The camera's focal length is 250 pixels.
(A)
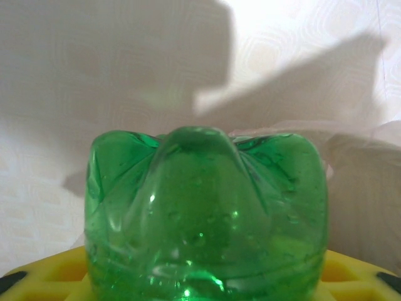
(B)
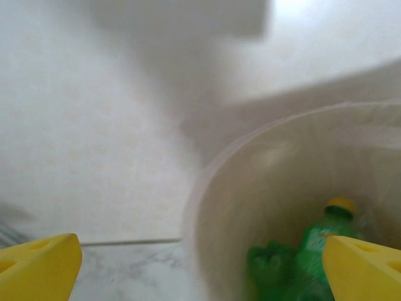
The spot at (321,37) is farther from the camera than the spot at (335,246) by 7 inches.
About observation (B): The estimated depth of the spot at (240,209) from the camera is 12 inches.
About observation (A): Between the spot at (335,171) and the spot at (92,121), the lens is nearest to the spot at (335,171).
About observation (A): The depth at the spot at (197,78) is 8 inches.
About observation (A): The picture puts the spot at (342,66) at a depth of 8 inches.
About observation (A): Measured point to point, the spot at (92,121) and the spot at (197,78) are 4 inches apart.
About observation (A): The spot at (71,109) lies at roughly 9 inches from the camera.
